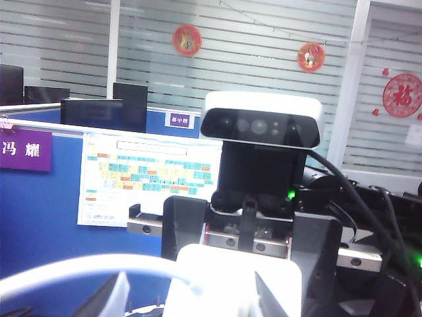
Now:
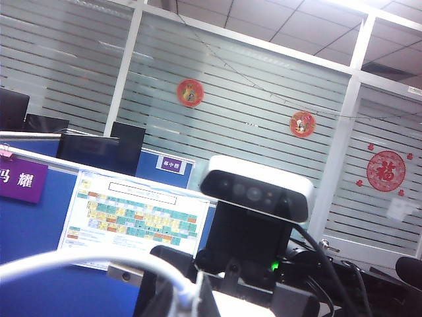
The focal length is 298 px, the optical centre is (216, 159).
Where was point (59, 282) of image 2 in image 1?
[87, 243]
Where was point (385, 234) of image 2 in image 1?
[405, 161]
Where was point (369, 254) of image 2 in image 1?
[390, 183]
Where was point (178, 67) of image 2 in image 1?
[170, 13]
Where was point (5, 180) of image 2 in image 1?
[13, 153]
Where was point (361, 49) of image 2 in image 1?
out of view
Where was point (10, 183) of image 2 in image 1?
[18, 155]
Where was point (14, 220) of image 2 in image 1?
[30, 191]
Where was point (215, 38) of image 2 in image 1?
out of view
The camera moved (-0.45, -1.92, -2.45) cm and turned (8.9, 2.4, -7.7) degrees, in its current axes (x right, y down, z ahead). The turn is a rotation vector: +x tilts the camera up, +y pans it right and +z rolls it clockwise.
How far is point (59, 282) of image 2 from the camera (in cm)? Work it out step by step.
In image 1: (87, 243)
Lens distortion: small
Corrected for the turn = (87, 243) rotated by (-8.9, -2.4, 7.7) degrees = (50, 277)
Parallax in x = 50 - 59 = -9 px, too small to triangulate
Depth ≈ 61.0 cm
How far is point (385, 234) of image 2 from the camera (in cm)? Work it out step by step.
In image 1: (405, 161)
Lens distortion: small
Corrected for the turn = (405, 161) rotated by (-8.9, -2.4, 7.7) degrees = (386, 231)
Parallax in y = 231 - 234 = -3 px, too small to triangulate
Depth ≈ 170.1 cm
